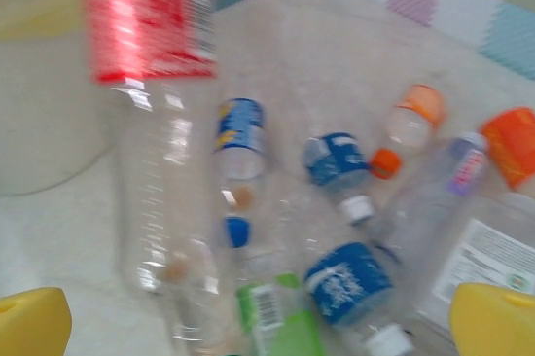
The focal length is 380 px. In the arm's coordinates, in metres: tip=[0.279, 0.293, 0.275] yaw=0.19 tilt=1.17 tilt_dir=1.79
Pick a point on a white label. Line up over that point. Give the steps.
White label: pixel (488, 257)
Where the gripper would land: below the picture
Error right in the picture ~ 0.177 m
Error up in the picture ~ 0.110 m
Picture right, in the arm's axes = (cos(yaw), sin(yaw)) = (cos(0.19), sin(0.19)) = (0.982, 0.189)
Picture up, in the arm's axes = (-sin(yaw), cos(yaw)) = (-0.189, 0.982)
Move = error right * picture right + error up * picture up = 0.177 * (0.982, 0.189) + 0.110 * (-0.189, 0.982) = (0.153, 0.141) m
Target = tip + move = (0.279, 0.293) + (0.153, 0.141) = (0.432, 0.434) m
Length of the move = sqrt(0.153**2 + 0.141**2) = 0.208 m
Lined up to begin with (within 0.02 m)? 0.208 >= 0.02, so no
